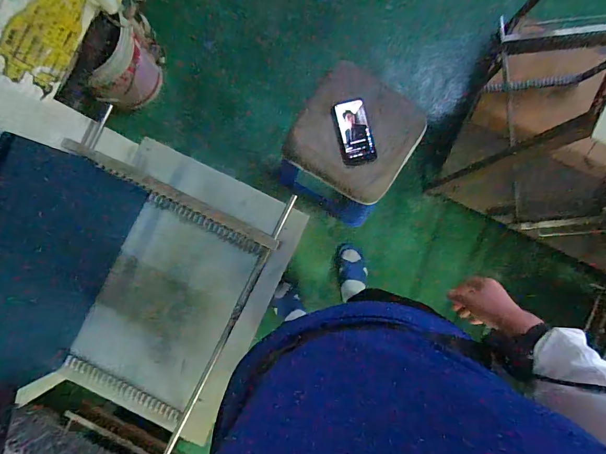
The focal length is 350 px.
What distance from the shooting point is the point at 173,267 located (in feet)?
2.893

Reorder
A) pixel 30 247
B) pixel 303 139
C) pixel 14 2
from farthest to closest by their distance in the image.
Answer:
1. pixel 303 139
2. pixel 30 247
3. pixel 14 2

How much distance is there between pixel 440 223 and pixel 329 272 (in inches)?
18.13

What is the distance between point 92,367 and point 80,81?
0.739m

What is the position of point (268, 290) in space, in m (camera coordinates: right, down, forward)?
(-0.085, 0.159, 0.878)

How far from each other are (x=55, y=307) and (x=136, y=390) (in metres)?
0.314

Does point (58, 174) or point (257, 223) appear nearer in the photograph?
point (58, 174)

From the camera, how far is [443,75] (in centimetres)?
140.7

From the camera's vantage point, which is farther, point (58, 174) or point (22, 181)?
point (58, 174)

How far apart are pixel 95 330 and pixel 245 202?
47.5cm

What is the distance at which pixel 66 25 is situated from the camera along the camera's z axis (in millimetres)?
518

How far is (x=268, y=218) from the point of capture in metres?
0.815

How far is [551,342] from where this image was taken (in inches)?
16.20

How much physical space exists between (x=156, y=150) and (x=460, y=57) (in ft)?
3.854

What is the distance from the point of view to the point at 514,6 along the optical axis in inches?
49.51

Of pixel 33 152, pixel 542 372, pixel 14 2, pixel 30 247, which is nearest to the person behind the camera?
pixel 542 372

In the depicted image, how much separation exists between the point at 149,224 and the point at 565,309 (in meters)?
1.124

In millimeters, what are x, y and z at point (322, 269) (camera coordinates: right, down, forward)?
(76, 165, 1367)

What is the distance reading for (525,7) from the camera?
50.31 inches

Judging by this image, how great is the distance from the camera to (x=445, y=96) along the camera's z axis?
1.440m

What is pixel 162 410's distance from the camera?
839 mm

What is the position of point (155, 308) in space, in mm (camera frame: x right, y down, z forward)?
(-367, 204, 880)

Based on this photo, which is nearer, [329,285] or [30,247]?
[30,247]
